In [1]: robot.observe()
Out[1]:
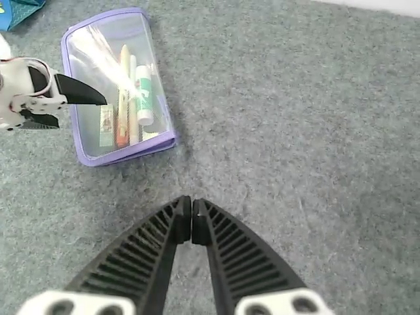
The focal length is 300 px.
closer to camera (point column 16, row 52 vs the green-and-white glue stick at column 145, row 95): the green-and-white glue stick at column 145, row 95
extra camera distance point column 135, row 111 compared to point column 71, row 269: 6.3 centimeters
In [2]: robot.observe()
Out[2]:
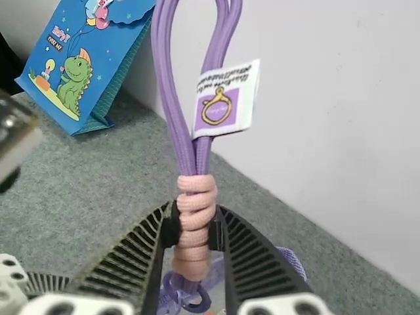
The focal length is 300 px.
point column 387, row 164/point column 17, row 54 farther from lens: point column 17, row 54
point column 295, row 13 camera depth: 35.7 centimeters
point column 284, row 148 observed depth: 45.2 centimeters
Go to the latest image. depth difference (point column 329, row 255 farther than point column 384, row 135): 8.9 centimeters
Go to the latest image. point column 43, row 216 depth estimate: 40.6 centimeters
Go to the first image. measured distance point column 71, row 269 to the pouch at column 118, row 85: 23.6 centimeters
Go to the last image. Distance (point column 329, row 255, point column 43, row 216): 41.1 centimeters
